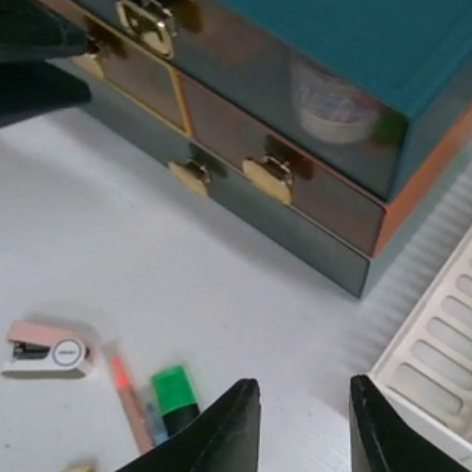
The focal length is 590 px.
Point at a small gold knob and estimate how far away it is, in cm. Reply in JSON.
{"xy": [270, 175], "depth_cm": 37.1}
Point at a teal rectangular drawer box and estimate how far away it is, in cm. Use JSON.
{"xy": [362, 57], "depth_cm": 27.6}
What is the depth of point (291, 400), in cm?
45.5
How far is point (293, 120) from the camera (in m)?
0.33
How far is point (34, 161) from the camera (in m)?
0.52
